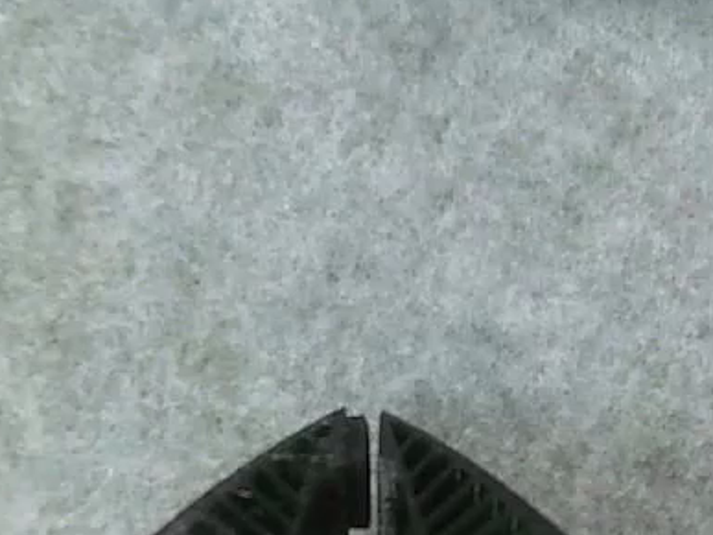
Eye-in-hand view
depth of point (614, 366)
Depth: 5.4 inches.
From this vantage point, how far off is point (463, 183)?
Around 5.5 inches.
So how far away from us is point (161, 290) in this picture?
5.5 inches, roughly.
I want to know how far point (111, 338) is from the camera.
That's 5.4 inches.
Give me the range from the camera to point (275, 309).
It's roughly 5.5 inches from the lens.
